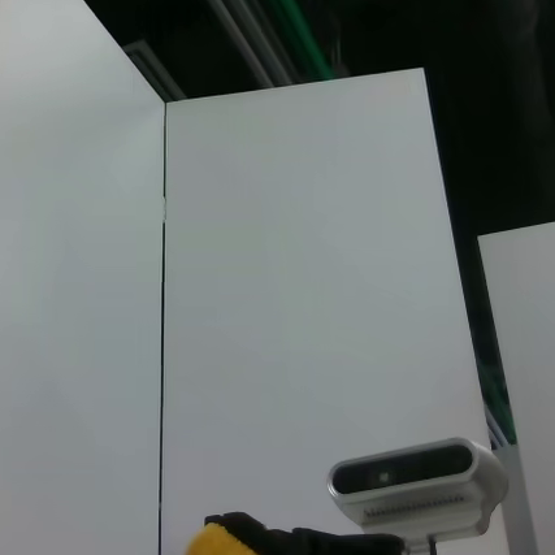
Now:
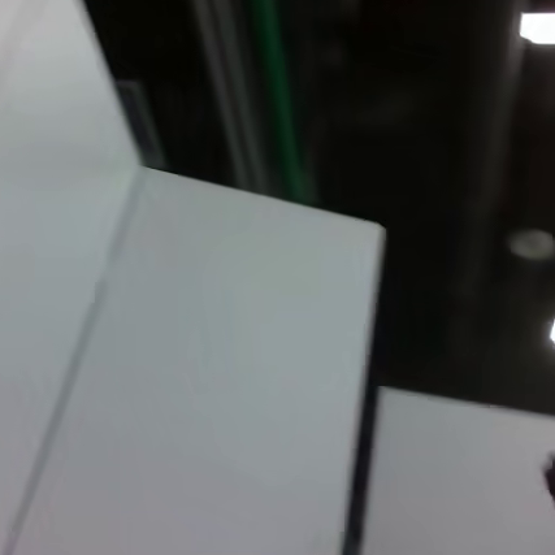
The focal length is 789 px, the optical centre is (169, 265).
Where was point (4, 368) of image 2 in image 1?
[100, 329]
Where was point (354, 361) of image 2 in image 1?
[440, 210]
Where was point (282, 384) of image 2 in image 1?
[375, 257]
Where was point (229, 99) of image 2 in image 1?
[233, 18]
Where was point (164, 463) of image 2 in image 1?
[285, 370]
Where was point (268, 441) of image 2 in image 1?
[380, 316]
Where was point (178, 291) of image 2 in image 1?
[242, 206]
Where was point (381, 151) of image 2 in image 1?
[404, 13]
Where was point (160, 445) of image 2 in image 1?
[275, 355]
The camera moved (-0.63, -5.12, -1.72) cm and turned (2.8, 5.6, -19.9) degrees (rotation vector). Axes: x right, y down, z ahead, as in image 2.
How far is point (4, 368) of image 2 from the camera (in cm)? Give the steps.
Match in image 1: (100, 329)
Lens distortion: small
With the camera's turn undone = (100, 329) rotated by (-2.8, -5.6, 19.9) degrees = (-2, 327)
Parallax in y = 327 - 368 = -41 px
Pixels from centre = 327 - 265 = 62 px
Depth = (focal length · move down - pixels from centre · move ahead) / parallax = (789 · (-5.12) - 62 · (-1.72)) / (-41) = (-4039.68 - (-106.64)) / (-41) = -3933.04 / (-41) = 95.9 cm
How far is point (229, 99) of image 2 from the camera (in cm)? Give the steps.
Match in image 1: (233, 18)
Lens distortion: small
With the camera's turn undone = (233, 18) rotated by (-2.8, -5.6, 19.9) degrees = (229, 83)
Parallax in y = 83 - 99 = -16 px
Pixels from centre = 83 - 265 = -182 px
Depth = (focal length · move down - pixels from centre · move ahead) / parallax = (789 · (-5.12) - (-182) · (-1.72)) / (-16) = (-4039.68 - 313.04) / (-16) = -4352.72 / (-16) = 272.0 cm
